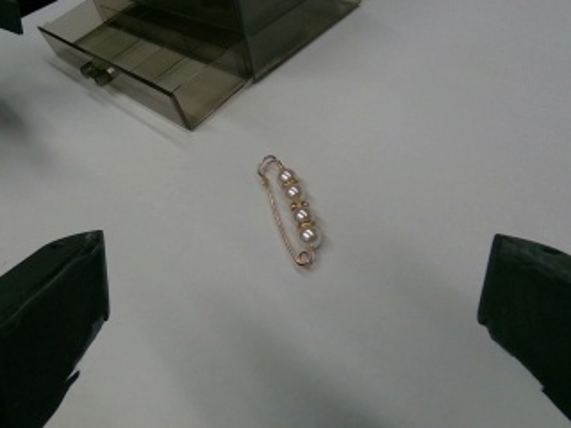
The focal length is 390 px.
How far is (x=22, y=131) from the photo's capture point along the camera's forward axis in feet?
0.994

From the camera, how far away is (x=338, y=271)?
18.0cm

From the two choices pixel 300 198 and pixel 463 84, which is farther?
pixel 463 84

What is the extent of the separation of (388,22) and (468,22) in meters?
0.056

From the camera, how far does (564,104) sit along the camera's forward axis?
0.221 meters

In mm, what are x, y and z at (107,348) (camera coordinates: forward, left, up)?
(172, 82, -62)

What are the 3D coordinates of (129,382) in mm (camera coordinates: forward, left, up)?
(162, 67, -73)

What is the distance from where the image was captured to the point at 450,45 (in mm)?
274

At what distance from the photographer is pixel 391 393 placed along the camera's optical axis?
14.6 centimetres

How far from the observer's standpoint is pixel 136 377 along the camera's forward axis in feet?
0.534

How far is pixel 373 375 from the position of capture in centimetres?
15.0

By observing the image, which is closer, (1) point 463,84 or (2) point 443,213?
(2) point 443,213

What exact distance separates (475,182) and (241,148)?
0.132 meters

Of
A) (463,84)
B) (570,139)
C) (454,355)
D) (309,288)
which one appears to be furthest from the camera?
(463,84)

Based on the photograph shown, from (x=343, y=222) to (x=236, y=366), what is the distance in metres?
0.085

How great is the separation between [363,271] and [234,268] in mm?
61

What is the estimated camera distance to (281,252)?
191mm

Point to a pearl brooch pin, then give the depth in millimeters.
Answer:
[293, 213], 205 millimeters
